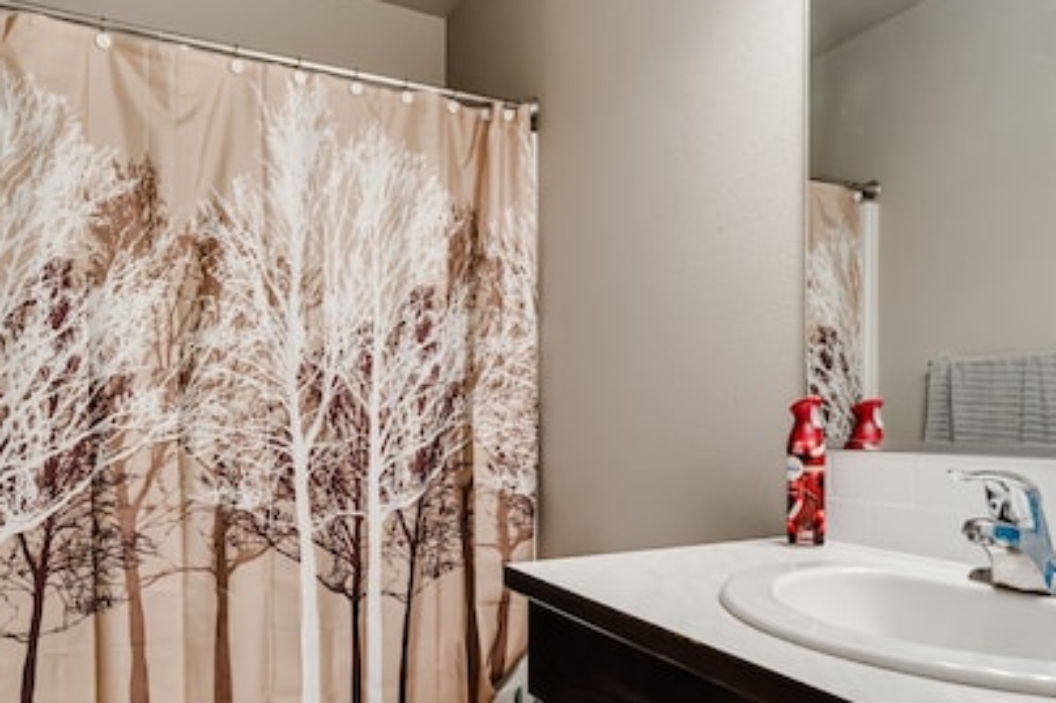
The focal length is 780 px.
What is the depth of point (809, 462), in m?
1.21
